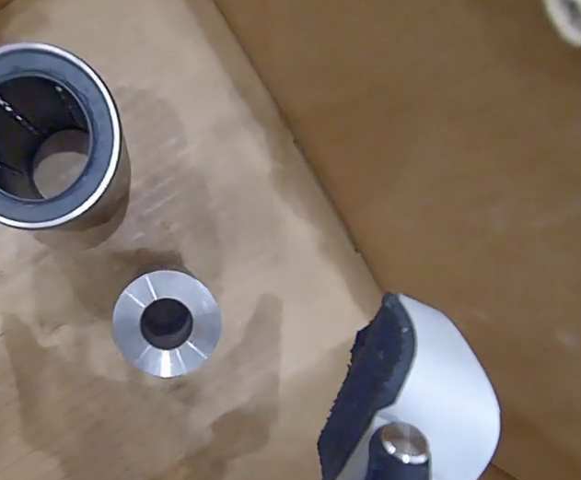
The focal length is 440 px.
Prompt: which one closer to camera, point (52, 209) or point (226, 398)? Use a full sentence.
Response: Checking point (52, 209) against point (226, 398), the one with less depth is point (52, 209).

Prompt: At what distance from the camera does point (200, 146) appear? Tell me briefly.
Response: The depth at point (200, 146) is 7.6 inches.

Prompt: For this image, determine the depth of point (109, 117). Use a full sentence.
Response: In this image, the depth of point (109, 117) is roughly 4.7 inches.

